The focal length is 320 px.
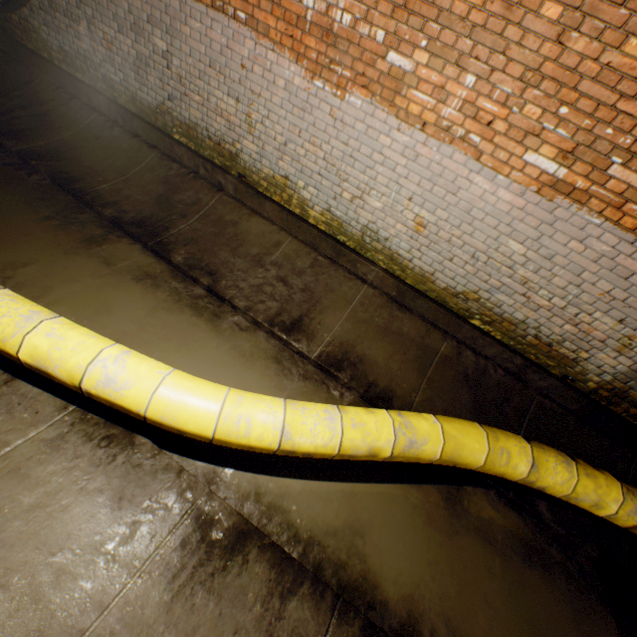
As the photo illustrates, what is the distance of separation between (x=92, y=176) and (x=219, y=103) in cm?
210

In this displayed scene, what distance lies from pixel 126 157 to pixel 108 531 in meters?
4.90

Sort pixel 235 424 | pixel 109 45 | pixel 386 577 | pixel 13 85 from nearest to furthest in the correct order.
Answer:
pixel 235 424 < pixel 386 577 < pixel 109 45 < pixel 13 85

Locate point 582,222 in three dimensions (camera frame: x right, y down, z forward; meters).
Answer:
(2.47, -0.90, 2.97)

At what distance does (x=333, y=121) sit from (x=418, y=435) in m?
3.38

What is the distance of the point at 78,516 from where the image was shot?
2105 millimetres

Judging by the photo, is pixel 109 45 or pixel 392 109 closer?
pixel 392 109

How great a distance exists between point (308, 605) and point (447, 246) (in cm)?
357

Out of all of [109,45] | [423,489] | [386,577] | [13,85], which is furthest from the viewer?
[13,85]

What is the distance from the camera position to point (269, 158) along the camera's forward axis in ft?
13.8

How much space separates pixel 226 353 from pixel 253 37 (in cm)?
348

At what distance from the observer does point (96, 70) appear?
4.82m

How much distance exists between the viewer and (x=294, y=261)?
14.3 feet

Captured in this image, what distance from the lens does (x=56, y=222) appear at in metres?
3.93

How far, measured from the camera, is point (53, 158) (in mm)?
4492

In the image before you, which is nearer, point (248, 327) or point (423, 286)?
point (248, 327)

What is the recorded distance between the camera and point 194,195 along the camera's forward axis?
4629 millimetres

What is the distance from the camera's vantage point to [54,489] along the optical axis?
216cm

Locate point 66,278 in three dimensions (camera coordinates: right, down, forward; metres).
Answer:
(-2.74, -0.44, 3.46)

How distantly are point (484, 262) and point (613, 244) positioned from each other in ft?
3.54

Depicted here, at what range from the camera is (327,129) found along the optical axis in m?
3.64

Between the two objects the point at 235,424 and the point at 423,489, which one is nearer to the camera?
the point at 235,424

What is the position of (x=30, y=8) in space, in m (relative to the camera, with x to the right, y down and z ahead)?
(-4.34, -4.67, 4.79)
